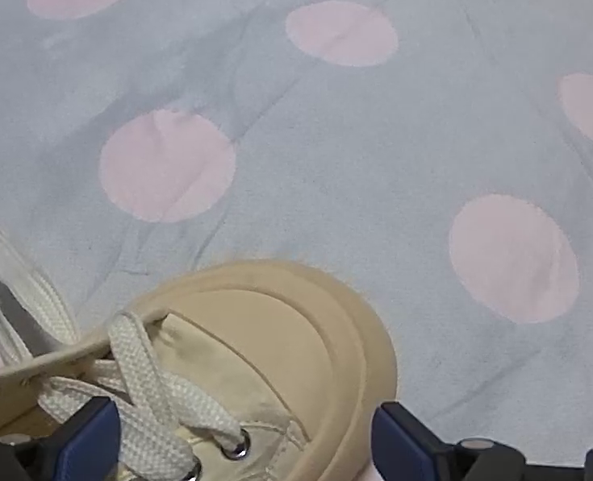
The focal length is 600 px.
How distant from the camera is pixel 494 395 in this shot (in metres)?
0.25

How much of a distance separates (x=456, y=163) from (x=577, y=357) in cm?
12.1

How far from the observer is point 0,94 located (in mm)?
327

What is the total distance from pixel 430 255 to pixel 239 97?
139mm

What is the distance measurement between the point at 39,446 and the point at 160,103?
258 mm

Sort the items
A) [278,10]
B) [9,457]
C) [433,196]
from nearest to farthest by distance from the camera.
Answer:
[9,457]
[433,196]
[278,10]

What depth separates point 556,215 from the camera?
0.30 meters

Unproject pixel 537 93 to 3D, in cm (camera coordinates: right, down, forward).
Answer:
(15.6, -9.5, 36.0)

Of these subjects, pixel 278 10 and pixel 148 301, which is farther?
pixel 278 10

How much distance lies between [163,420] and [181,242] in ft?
0.42

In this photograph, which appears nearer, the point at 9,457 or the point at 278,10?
the point at 9,457

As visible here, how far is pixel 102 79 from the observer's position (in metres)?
0.34

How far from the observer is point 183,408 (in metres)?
0.16

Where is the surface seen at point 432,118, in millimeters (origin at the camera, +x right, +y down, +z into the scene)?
(78, -70, 336)

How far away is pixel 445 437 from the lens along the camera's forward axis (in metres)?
0.23

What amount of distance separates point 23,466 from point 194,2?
14.02 inches

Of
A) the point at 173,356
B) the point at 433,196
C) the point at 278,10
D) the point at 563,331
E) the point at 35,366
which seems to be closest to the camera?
the point at 35,366

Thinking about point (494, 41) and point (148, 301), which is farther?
point (494, 41)

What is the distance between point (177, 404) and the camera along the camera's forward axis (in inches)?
6.46

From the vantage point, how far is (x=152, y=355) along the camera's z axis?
0.17 meters

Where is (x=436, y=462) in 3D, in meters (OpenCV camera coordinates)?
(0.025, 0.039, 0.100)

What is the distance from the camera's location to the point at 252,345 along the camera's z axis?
0.19 metres

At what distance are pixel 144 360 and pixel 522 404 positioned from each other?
166mm
